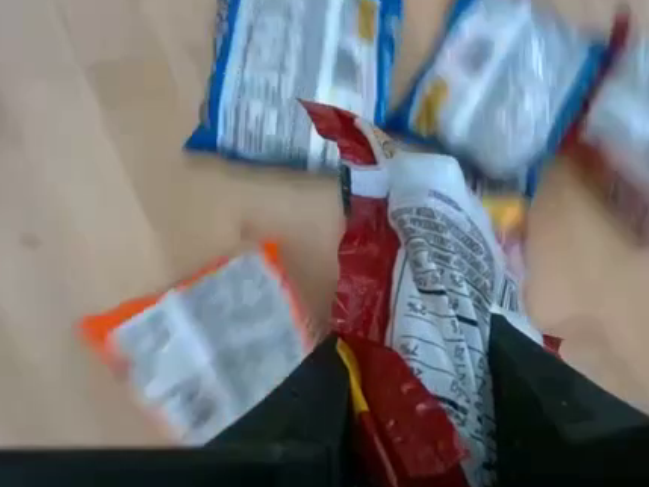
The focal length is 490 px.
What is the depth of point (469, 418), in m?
0.081
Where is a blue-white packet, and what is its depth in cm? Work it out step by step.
Location: (493, 102)
Opposite edges: (436, 50), (569, 125)
Apparent size = sqrt((569 - 436)^2 + (125 - 50)^2) = 153 px
Real size ≈ 10.0 cm
Depth = focal length * real size / apparent size = 490 * 10.0 / 153 = 32.0 cm
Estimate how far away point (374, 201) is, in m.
0.105
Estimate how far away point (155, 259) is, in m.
0.292
